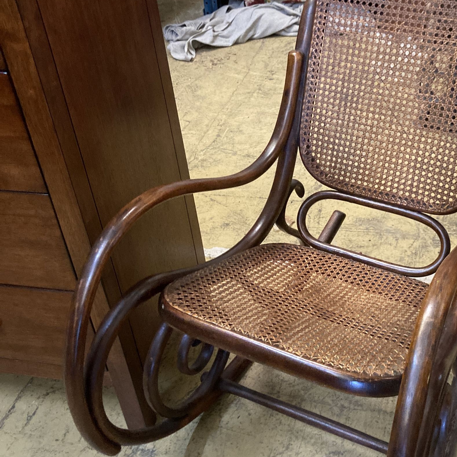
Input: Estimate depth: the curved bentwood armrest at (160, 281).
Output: Around 4.9 feet
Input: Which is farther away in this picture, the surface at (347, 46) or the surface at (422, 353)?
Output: The surface at (347, 46)
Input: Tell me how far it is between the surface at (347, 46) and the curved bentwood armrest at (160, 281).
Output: Around 1.6 feet
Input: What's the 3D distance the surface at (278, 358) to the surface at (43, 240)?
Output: Around 1.4 feet
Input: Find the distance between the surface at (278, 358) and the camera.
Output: Around 4.4 feet
